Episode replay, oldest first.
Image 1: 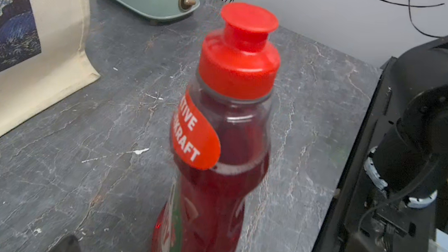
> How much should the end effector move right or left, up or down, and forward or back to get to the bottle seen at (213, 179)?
0.0 centimetres right, then 1.0 centimetres up, then 1.8 centimetres forward
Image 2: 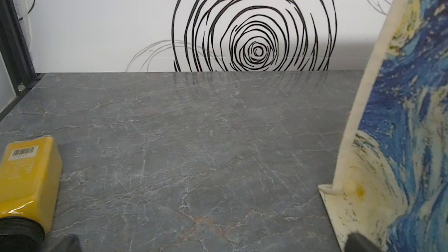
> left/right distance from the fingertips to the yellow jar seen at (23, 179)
15.9 centimetres left
